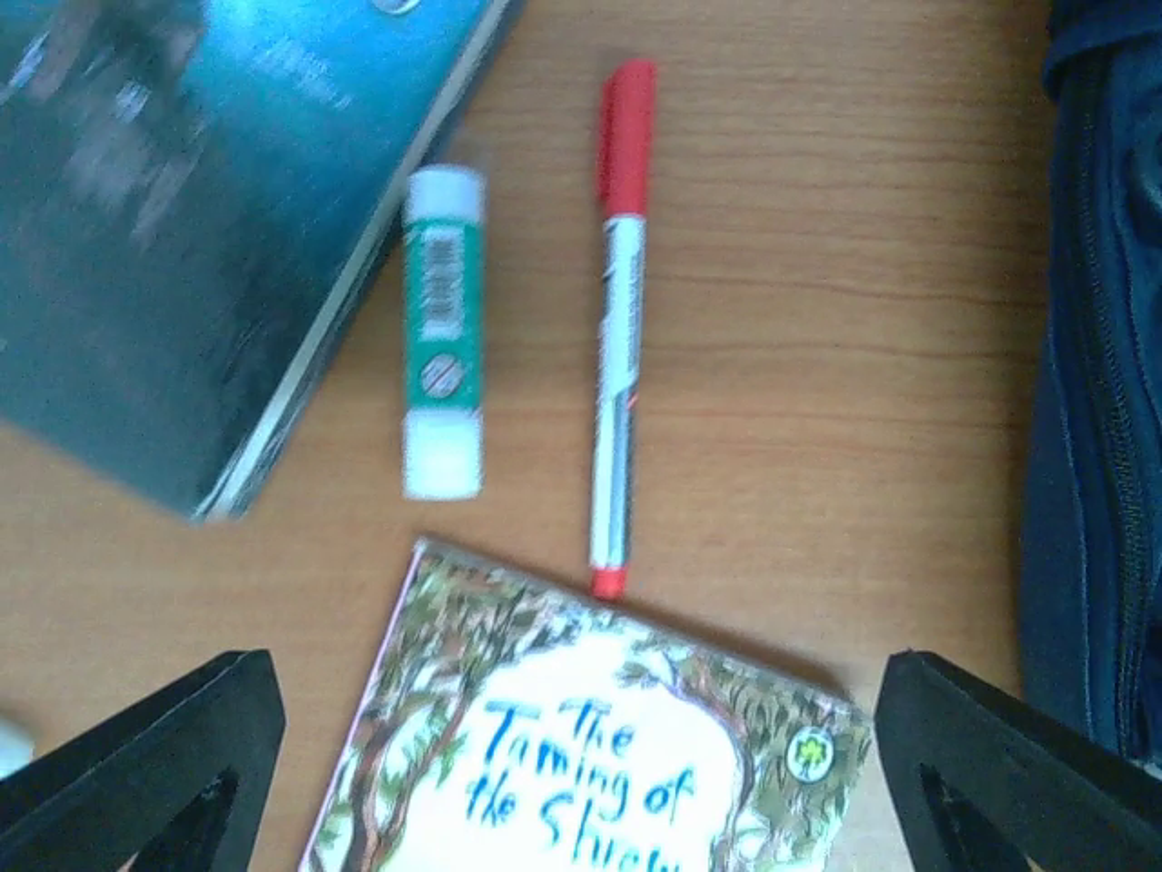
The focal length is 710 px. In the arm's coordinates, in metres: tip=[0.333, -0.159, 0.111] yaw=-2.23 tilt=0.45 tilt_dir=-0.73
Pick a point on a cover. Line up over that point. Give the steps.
Cover: pixel (541, 731)
Spot straight below the gripper: (566, 570)
Error right in the image ≈ -0.006 m
Error up in the image ≈ -0.043 m
Image right, in the arm's axes = (cos(yaw), sin(yaw)) = (cos(-2.23), sin(-2.23)) = (-0.612, -0.790)
Image up, in the arm's axes = (-sin(yaw), cos(yaw)) = (0.790, -0.612)
Move = error right × image right + error up × image up = -0.006 × (-0.612, -0.790) + (-0.043) × (0.790, -0.612) = (-0.030, 0.031) m
Target = tip + move = (0.333, -0.159) + (-0.030, 0.031) = (0.303, -0.128) m
Length of the move = √((-0.030)² + 0.031²) = 0.043 m
Lined up to begin with (within 0.02 m)? 0.043 ≥ 0.02, so no
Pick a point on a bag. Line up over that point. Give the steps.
Bag: pixel (1092, 536)
Spot straight below the gripper: (566, 570)
Error right in the image ≈ 0.122 m
Error up in the image ≈ 0.012 m
Image right, in the arm's axes = (cos(yaw), sin(yaw)) = (cos(-2.23), sin(-2.23)) = (-0.612, -0.790)
Image up, in the arm's axes = (-sin(yaw), cos(yaw)) = (0.790, -0.612)
Move = error right × image right + error up × image up = 0.122 × (-0.612, -0.790) + 0.012 × (0.790, -0.612) = (-0.065, -0.104) m
Target = tip + move = (0.333, -0.159) + (-0.065, -0.104) = (0.268, -0.263) m
Length of the move = √((-0.065)² + (-0.104)²) = 0.123 m
Lined up to begin with (within 0.02 m)? 0.123 ≥ 0.02, so no
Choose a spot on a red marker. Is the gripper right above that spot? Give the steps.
Red marker: pixel (627, 95)
Spot straight below the gripper: (566, 570)
Error right in the image ≈ 0.016 m
Error up in the image ≈ 0.126 m
Image right, in the arm's axes = (cos(yaw), sin(yaw)) = (cos(-2.23), sin(-2.23)) = (-0.612, -0.790)
Image up, in the arm's axes = (-sin(yaw), cos(yaw)) = (0.790, -0.612)
Move = error right × image right + error up × image up = 0.016 × (-0.612, -0.790) + 0.126 × (0.790, -0.612) = (0.090, -0.090) m
Target = tip + move = (0.333, -0.159) + (0.090, -0.090) = (0.423, -0.249) m
Length of the move = √(0.090² + (-0.090)²) = 0.127 m
Lined up (within 0.02 m)? 0.127 ≥ 0.02, so no
